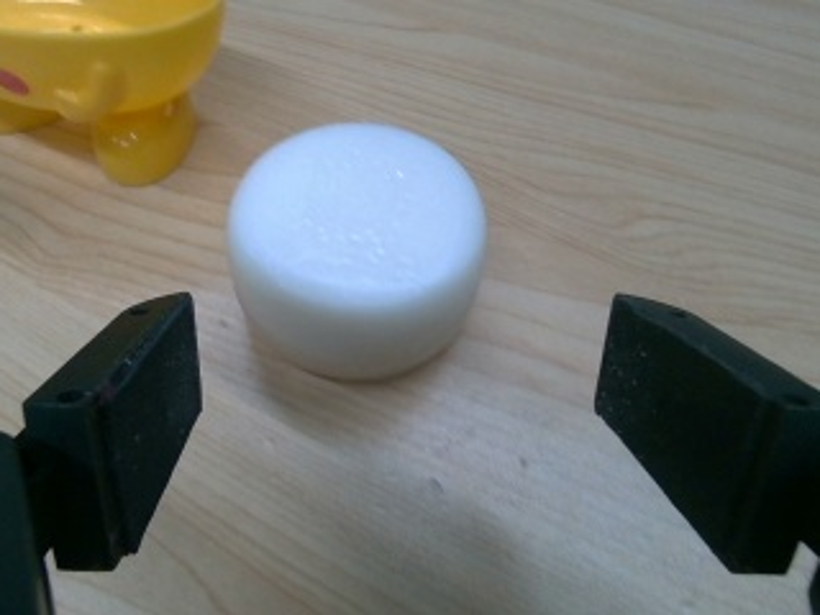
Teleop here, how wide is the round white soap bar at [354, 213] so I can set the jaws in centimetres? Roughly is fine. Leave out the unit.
6
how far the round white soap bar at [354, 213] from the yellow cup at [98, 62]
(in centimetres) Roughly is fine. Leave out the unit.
8
